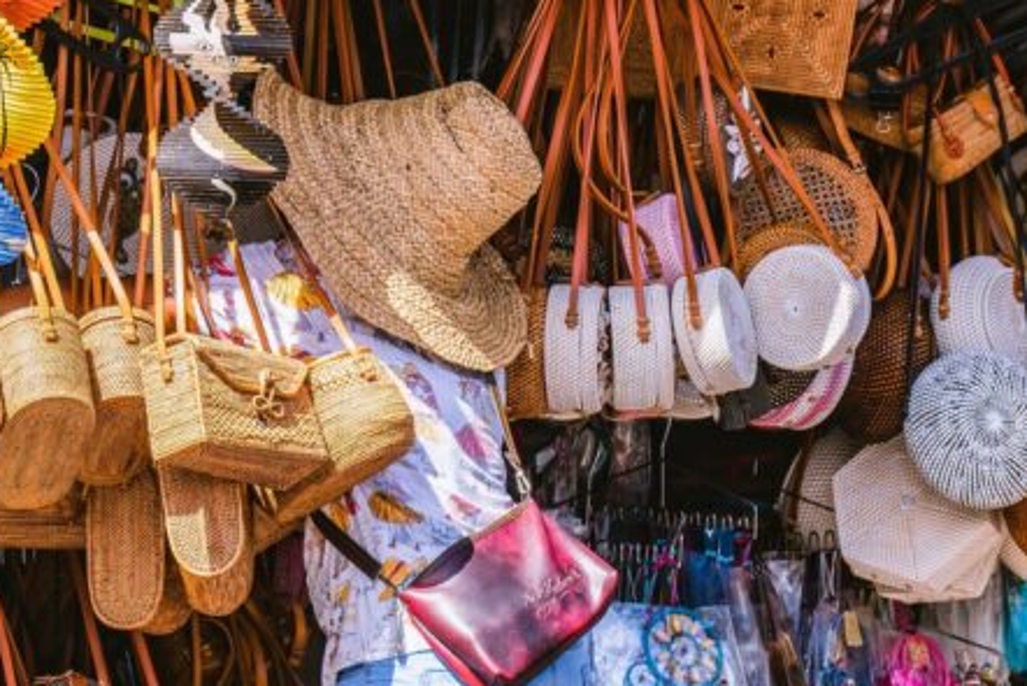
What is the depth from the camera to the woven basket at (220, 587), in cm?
535.5
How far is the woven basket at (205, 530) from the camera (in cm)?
527.7
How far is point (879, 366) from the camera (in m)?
6.148
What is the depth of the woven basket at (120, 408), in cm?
525.8
